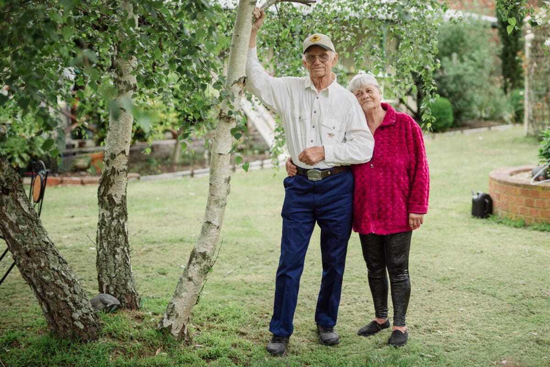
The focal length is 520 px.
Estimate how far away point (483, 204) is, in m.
6.96
